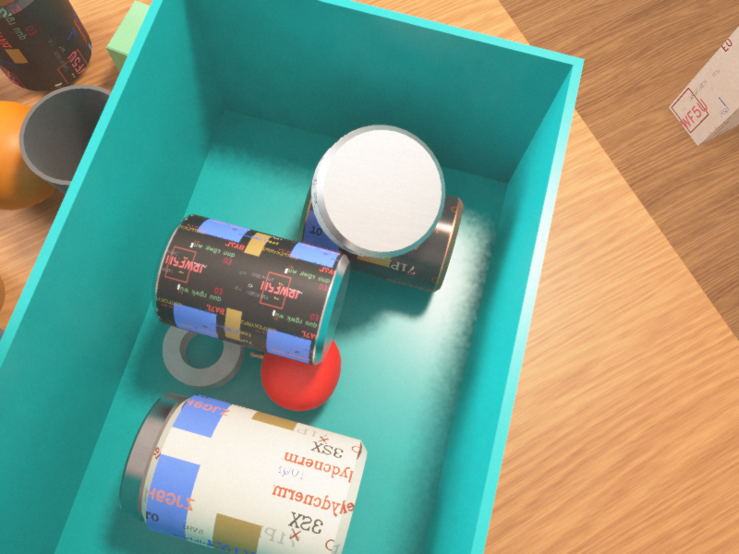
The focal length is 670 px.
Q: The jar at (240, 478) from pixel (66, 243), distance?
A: About 16.8 cm.
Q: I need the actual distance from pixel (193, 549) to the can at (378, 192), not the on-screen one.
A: 28.0 cm or so.
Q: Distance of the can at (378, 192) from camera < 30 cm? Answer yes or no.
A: no
